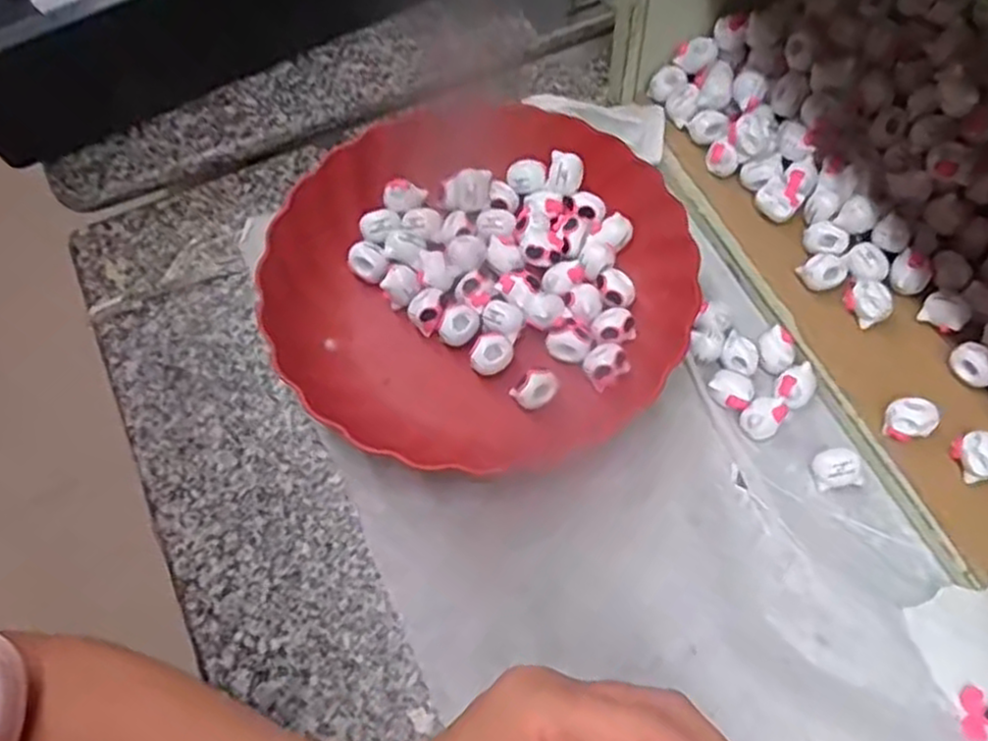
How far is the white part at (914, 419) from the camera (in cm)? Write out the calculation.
Edges: (884, 419), (940, 419)
True size ≈ 3.1 cm
Size in the image = 940 - 884 = 56 px
Focal length ≈ 720 px
Depth = focal length · true size / size in the image = 720 · 3.1 / 56 = 39.9 cm
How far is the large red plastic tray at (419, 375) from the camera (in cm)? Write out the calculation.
Edges: (255, 289), (701, 289)
True size ≈ 26.7 cm
Size in the image = 701 - 255 = 446 px
Depth = focal length · true size / size in the image = 720 · 26.7 / 446 = 43.1 cm
